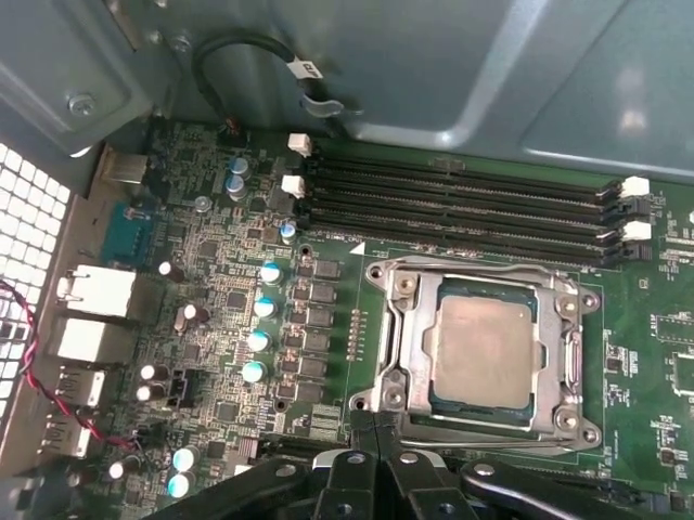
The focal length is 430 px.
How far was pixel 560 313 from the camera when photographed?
0.180 meters

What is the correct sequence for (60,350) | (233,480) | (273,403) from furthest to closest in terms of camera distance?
(273,403) > (60,350) > (233,480)

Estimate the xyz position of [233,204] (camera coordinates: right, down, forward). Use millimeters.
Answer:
(-50, -28, 196)

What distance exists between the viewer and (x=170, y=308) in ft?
0.602

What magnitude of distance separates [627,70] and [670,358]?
0.121 meters

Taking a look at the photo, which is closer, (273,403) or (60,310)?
(60,310)

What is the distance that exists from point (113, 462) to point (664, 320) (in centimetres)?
23.6

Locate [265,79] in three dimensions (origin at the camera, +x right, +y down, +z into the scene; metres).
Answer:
(-0.032, -0.075, 0.173)

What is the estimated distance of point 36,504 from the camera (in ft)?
0.499

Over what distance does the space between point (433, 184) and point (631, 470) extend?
0.472 ft

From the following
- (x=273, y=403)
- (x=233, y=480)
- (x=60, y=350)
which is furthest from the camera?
(x=273, y=403)

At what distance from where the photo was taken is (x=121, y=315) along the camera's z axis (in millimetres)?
154

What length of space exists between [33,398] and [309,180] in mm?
130

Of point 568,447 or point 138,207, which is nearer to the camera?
point 568,447

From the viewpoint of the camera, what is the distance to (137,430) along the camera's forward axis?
0.156 metres

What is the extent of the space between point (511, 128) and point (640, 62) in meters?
0.051

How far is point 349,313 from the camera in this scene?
0.605ft

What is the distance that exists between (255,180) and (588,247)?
0.153m

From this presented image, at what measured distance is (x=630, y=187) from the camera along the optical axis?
18.3cm

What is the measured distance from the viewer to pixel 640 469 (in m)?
0.171

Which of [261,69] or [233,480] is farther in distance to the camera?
[261,69]

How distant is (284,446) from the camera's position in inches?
6.48

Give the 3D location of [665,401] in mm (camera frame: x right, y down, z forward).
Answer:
(134, 57, 178)
